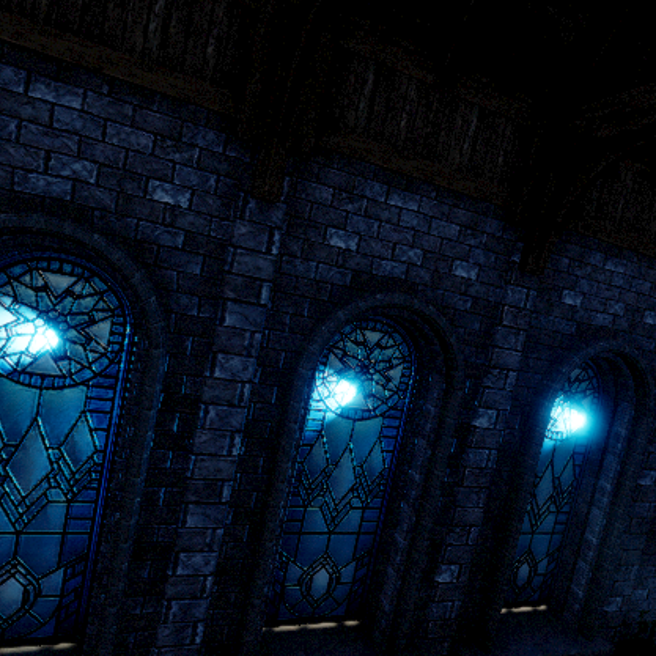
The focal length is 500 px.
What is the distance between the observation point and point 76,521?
5.12 meters

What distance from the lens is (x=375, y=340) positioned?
5.65m

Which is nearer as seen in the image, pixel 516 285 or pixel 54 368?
pixel 54 368

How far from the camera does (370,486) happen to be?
5.91 m

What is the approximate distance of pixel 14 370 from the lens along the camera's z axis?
4807mm

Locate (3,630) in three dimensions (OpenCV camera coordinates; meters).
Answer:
(-2.97, 2.82, 5.10)

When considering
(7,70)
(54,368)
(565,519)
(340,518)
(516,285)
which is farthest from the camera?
(565,519)

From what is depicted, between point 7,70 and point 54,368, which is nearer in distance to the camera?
point 7,70

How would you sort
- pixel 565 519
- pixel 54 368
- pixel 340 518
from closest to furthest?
pixel 54 368 → pixel 340 518 → pixel 565 519

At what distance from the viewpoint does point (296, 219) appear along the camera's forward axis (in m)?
4.84

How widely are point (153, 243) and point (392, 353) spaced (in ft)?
8.87

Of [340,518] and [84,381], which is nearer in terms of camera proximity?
[84,381]

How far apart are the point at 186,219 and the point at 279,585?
4.10 m

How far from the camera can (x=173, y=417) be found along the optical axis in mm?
4821

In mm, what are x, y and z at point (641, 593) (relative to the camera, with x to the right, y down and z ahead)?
(4752, 4041, 6976)

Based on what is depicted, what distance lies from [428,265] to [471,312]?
0.76m

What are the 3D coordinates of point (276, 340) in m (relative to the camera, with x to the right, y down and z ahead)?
(-0.47, 0.13, 4.96)

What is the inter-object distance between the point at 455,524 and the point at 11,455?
4539 millimetres

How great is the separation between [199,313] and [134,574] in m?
2.52

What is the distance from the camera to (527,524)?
21.8 feet

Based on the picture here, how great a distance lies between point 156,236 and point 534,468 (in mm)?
4744

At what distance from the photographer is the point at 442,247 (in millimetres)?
5271

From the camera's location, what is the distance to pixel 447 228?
5.25 m
